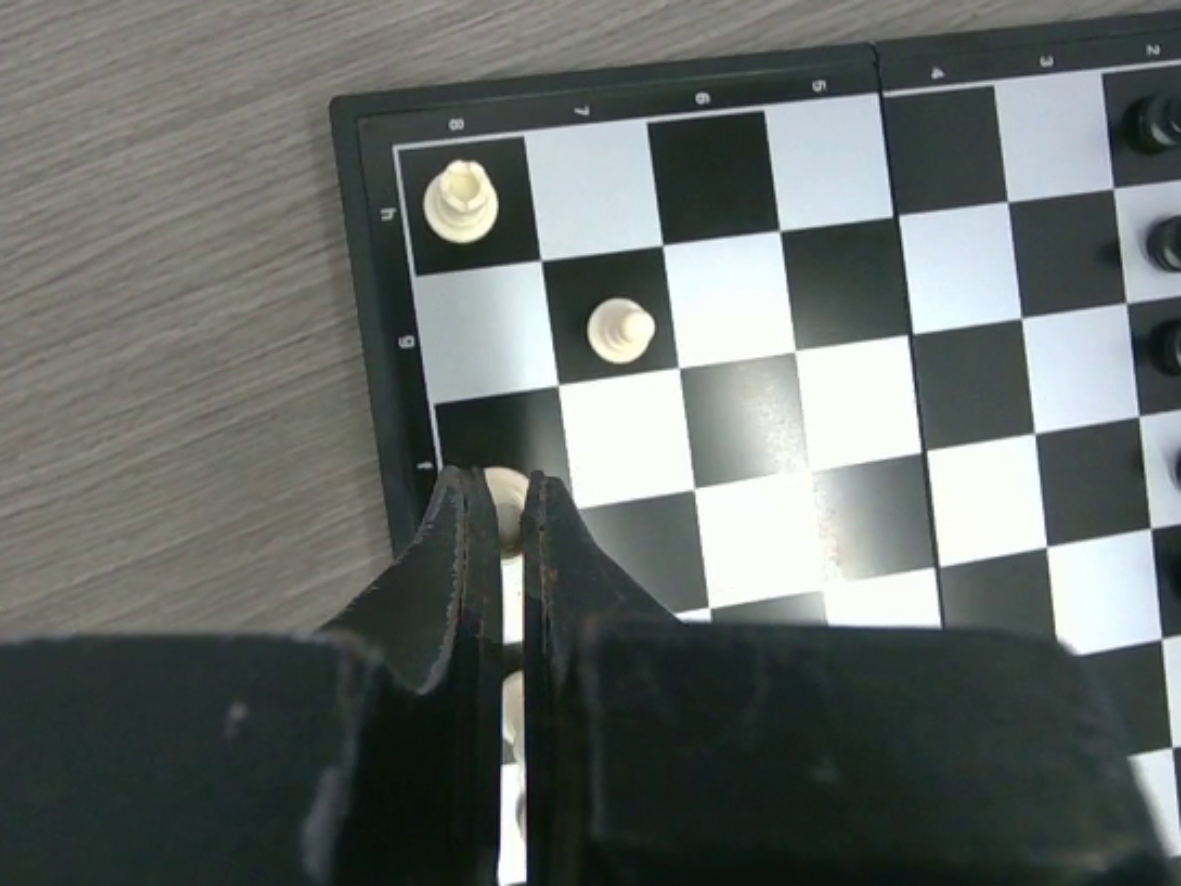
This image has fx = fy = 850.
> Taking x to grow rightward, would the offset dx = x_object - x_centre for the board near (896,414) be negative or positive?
positive
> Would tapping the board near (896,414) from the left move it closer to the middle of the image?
no
